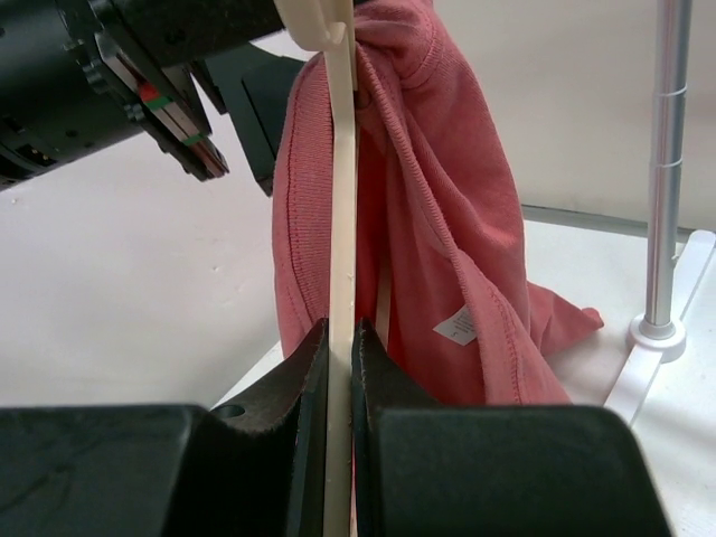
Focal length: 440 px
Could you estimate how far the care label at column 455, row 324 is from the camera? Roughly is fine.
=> around 17 centimetres
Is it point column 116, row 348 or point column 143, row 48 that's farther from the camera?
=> point column 116, row 348
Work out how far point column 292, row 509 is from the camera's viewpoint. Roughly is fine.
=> around 6 centimetres
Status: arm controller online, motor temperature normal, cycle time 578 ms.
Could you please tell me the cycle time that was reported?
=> 578 ms
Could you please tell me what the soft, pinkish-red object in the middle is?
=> It is a piece of fabric that looks like a garment.
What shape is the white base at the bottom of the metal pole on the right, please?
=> The base is round.
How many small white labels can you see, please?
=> Just one.
